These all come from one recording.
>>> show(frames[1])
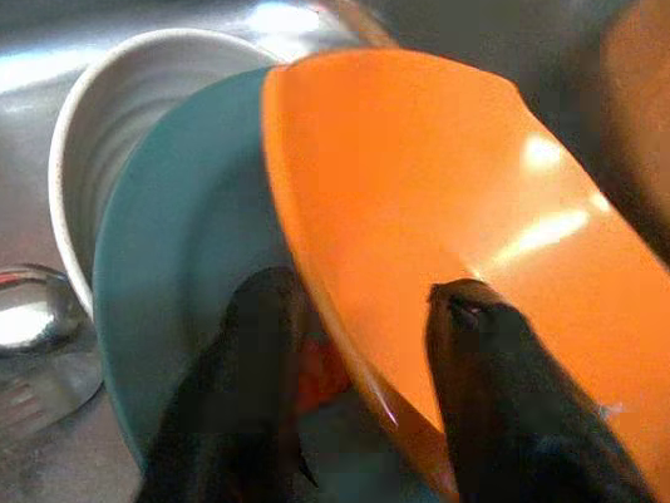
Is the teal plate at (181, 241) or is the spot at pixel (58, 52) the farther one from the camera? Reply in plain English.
My answer is the spot at pixel (58, 52).
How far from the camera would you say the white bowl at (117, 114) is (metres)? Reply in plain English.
0.178 m or so.
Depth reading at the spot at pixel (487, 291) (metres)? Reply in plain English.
Close to 0.091 m.
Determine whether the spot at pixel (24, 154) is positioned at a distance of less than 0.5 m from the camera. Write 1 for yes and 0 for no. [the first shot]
1
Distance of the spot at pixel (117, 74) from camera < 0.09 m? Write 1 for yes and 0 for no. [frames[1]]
0
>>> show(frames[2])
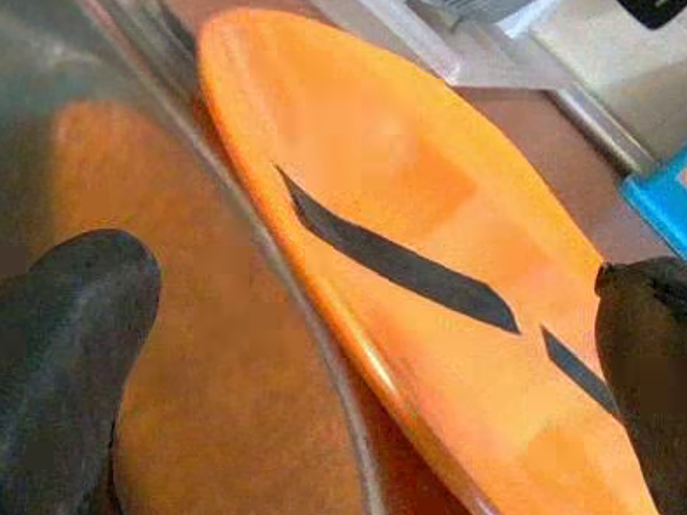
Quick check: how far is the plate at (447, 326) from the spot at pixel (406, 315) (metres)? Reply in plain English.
About 0.021 m, straight-line.
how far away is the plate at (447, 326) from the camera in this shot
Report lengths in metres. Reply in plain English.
About 0.187 m.
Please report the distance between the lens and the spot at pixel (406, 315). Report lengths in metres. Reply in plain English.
The camera is 0.171 m from the spot at pixel (406, 315).
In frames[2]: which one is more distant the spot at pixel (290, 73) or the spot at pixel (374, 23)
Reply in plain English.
The spot at pixel (374, 23).
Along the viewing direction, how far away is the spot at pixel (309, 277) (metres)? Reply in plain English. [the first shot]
Roughly 0.103 m.
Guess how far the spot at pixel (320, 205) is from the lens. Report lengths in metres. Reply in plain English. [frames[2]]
The spot at pixel (320, 205) sits about 0.181 m away.
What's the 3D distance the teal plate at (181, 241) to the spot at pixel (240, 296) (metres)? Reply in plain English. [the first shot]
Approximately 0.087 m.
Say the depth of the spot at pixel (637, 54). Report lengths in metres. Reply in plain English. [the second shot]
Somewhere near 0.666 m.
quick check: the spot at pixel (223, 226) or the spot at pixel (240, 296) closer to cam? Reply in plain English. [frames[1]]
That's the spot at pixel (240, 296).
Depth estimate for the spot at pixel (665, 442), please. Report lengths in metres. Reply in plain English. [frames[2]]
About 0.087 m from the camera.
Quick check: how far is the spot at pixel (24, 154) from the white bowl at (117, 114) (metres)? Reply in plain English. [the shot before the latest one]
~0.092 m
